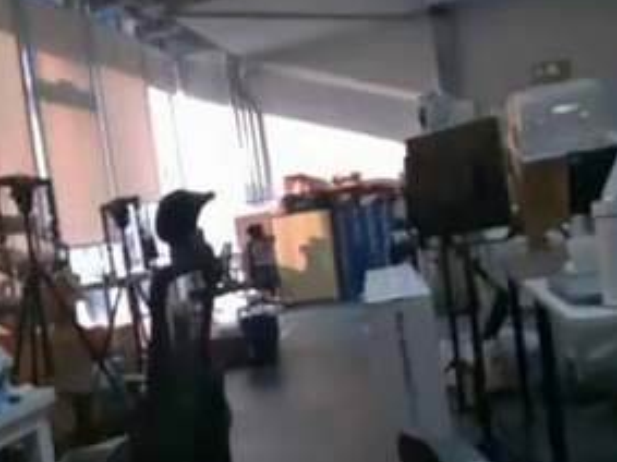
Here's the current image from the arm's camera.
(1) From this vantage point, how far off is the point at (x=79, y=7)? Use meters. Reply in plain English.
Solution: The point at (x=79, y=7) has a depth from the camera of 7.02 meters.
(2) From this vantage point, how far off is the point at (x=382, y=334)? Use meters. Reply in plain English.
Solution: The point at (x=382, y=334) has a depth from the camera of 1.23 meters.
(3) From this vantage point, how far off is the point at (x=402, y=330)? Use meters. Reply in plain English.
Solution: The point at (x=402, y=330) has a depth from the camera of 1.23 meters.
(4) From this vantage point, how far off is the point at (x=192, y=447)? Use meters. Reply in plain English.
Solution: The point at (x=192, y=447) has a depth from the camera of 2.02 meters.
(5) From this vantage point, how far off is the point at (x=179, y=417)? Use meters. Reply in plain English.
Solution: The point at (x=179, y=417) has a depth from the camera of 2.02 meters.
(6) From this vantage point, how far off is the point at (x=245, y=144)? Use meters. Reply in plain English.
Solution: The point at (x=245, y=144) has a depth from the camera of 7.79 meters.
